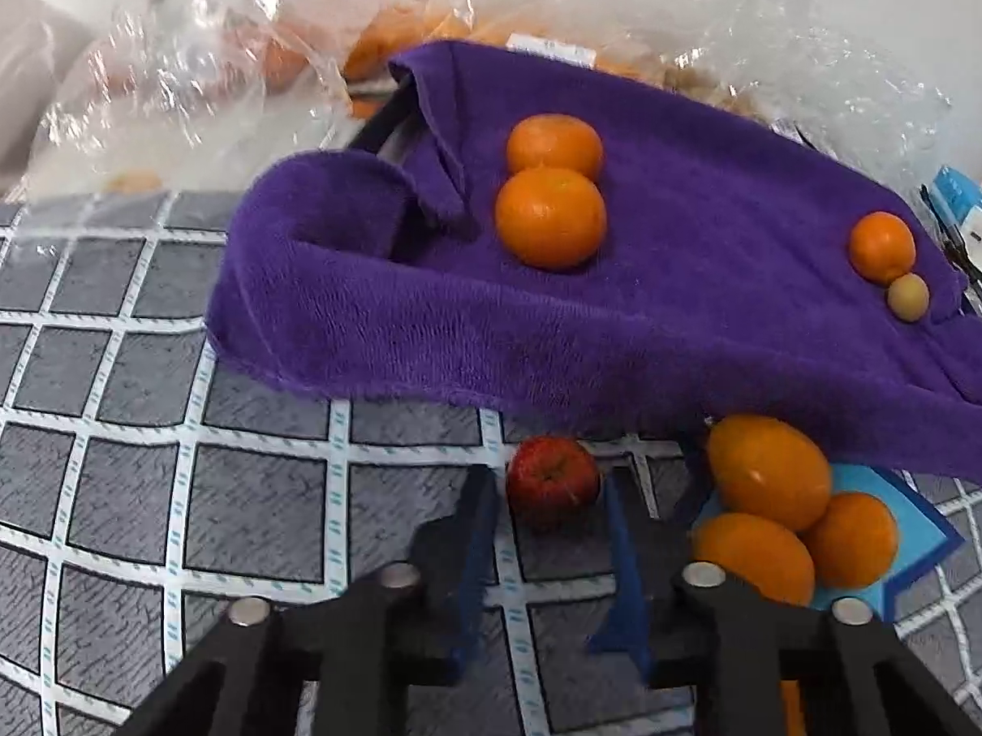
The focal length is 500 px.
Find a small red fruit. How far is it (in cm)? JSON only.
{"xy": [554, 477], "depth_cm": 11.4}
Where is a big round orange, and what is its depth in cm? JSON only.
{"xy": [549, 217], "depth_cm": 15.9}
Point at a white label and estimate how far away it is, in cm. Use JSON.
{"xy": [563, 52], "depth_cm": 27.2}
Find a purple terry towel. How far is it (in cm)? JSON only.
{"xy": [364, 276], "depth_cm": 11.0}
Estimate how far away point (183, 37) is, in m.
0.163
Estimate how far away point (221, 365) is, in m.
0.122
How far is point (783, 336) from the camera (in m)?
0.189
